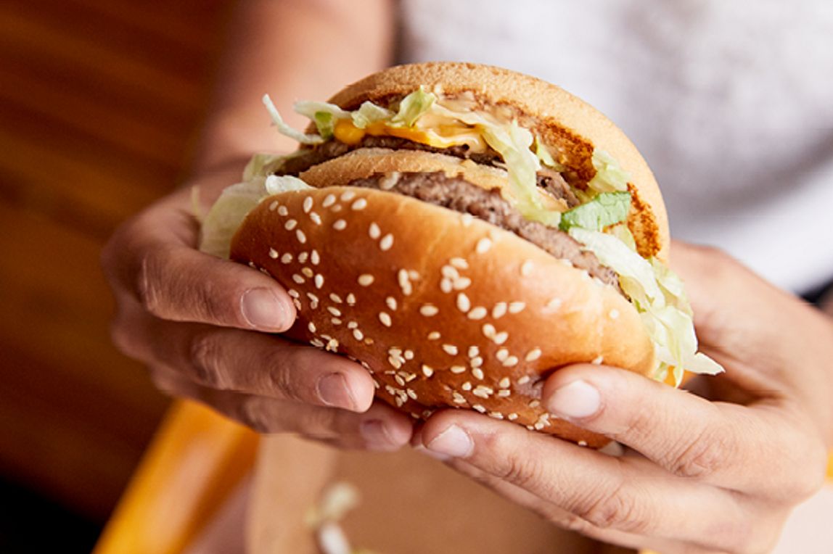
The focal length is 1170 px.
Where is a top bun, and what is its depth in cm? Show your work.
Position in the image: (539, 117)
Edges: (379, 72), (659, 188)
Apparent size = √((659 - 379)² + (188 - 72)²) = 303 px
True size ≈ 7.4 cm
Depth = focal length × true size / apparent size = 1170 × 7.4 / 303 = 28.6 cm
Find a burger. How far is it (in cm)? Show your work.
Position in the image: (464, 241)
Edges: (243, 179), (688, 308)
Apparent size = √((688 - 243)² + (308 - 179)²) = 463 px
True size ≈ 11.0 cm
Depth = focal length × true size / apparent size = 1170 × 11.0 / 463 = 27.8 cm
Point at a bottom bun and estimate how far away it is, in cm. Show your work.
Position in the image: (438, 303)
Edges: (241, 230), (645, 373)
Apparent size = √((645 - 241)² + (373 - 230)²) = 429 px
True size ≈ 9.7 cm
Depth = focal length × true size / apparent size = 1170 × 9.7 / 429 = 26.5 cm
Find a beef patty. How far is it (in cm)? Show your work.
Position in the image: (490, 214)
Edges: (358, 179), (617, 276)
Apparent size = √((617 - 358)² + (276 - 179)²) = 277 px
True size ≈ 6.3 cm
Depth = focal length × true size / apparent size = 1170 × 6.3 / 277 = 26.6 cm
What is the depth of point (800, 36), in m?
0.368
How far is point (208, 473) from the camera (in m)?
0.384
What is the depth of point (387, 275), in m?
0.261
